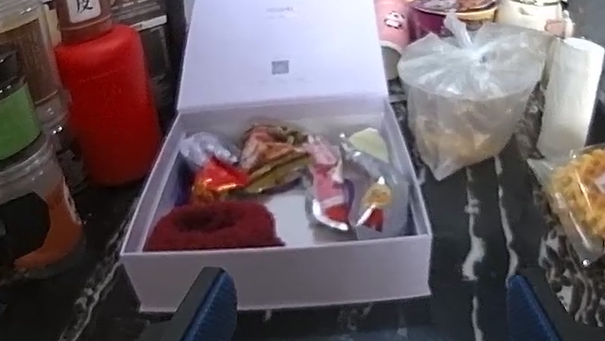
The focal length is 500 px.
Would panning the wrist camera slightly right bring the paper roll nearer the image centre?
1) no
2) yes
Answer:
2
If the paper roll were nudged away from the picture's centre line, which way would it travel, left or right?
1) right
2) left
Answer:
1
